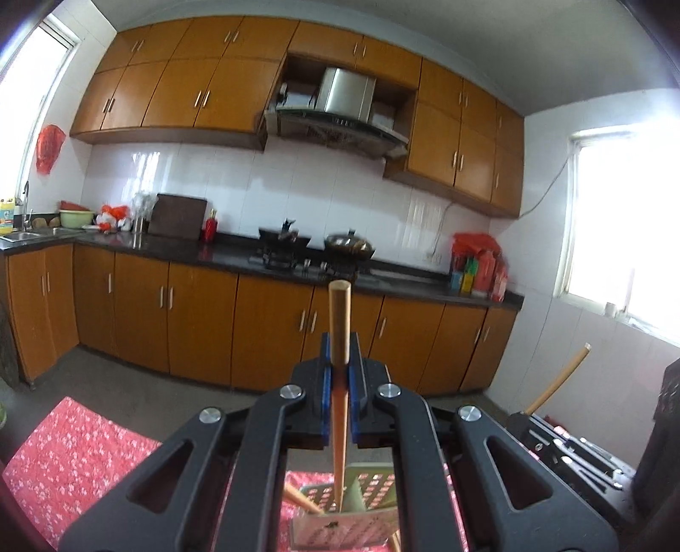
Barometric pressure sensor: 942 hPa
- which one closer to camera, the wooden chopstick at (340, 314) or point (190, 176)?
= wooden chopstick at (340, 314)
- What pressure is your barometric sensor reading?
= My barometric sensor reads 942 hPa.
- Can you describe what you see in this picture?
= A black gripper holds an upright wooden stick over a small perforated basket on a pink floral cloth, in a kitchen with brown wooden cabinets and a dark counter.
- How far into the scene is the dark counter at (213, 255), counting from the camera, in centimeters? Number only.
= 128
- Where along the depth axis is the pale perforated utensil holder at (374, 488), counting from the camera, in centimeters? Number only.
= 23
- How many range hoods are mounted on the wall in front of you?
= There is one range hood.
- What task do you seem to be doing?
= Placing wooden sticks in a basket.
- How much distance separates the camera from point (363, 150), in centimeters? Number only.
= 163
